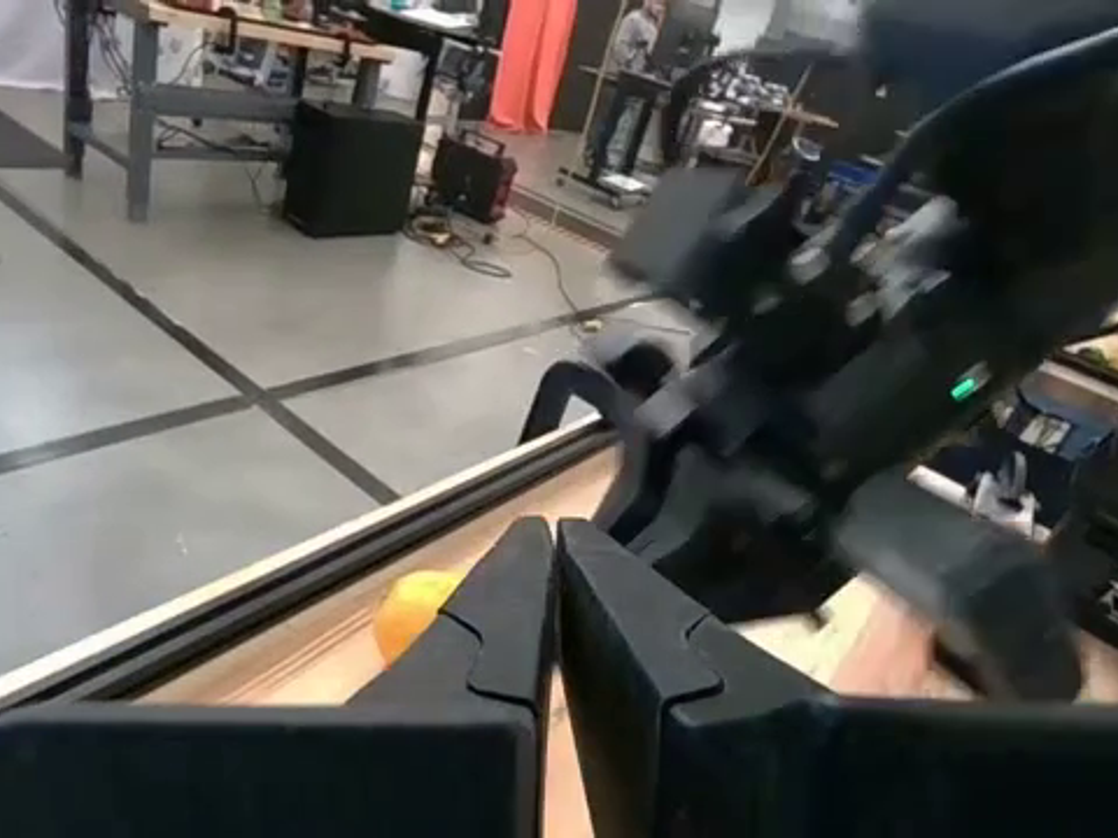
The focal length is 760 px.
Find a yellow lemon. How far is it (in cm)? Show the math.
Position in the image: (420, 592)
Opposite edges: (379, 647), (436, 570)
Size in the image = sqrt((436 - 379)^2 + (647 - 570)^2) = 96 px
Actual size: about 4.8 cm
Depth = focal length * actual size / size in the image = 760 * 4.8 / 96 = 38.0 cm
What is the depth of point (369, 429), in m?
2.28
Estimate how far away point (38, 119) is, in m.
4.10
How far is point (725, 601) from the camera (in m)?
0.20
